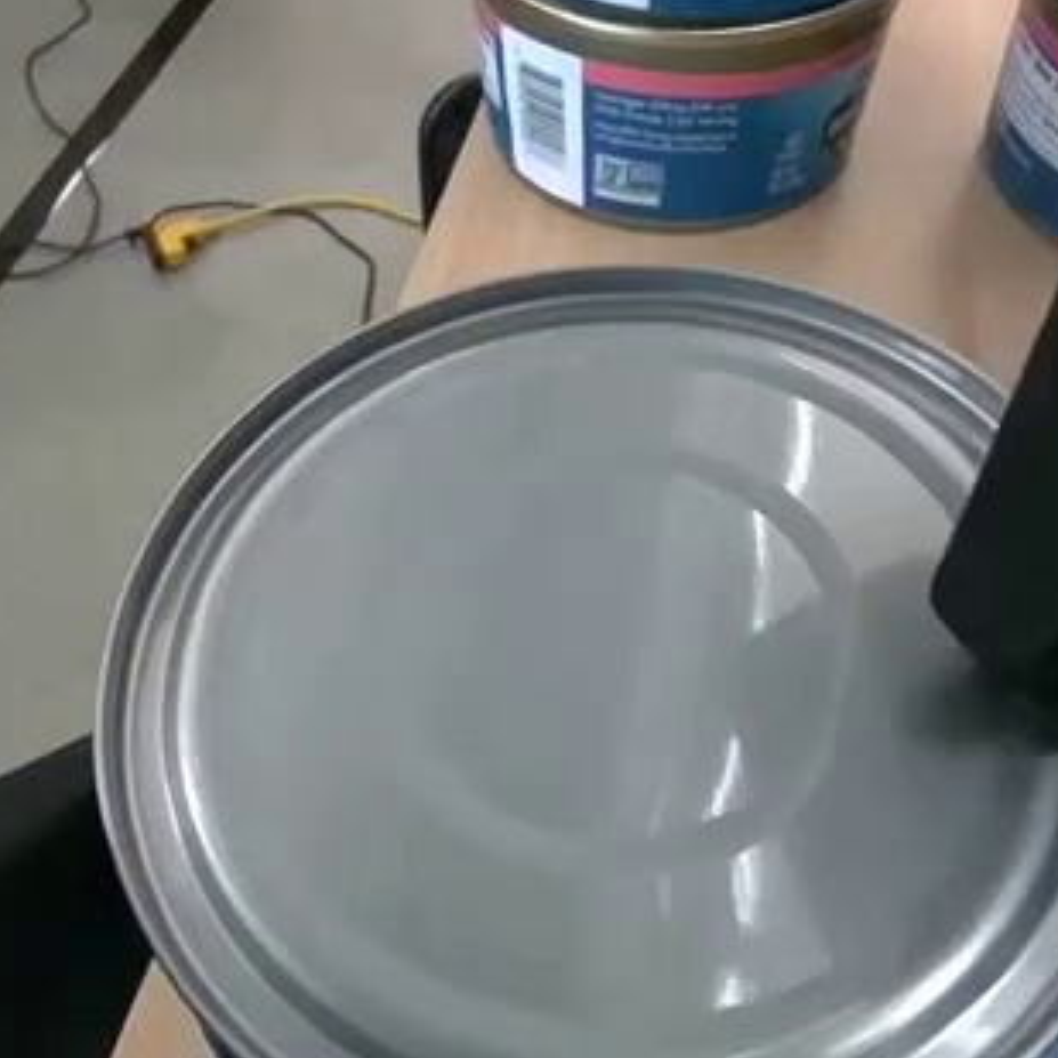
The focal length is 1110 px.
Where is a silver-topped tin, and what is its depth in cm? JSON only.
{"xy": [607, 724], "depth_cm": 8.4}
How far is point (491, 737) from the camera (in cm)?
8.3
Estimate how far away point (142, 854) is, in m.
0.079
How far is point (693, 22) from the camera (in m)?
0.185
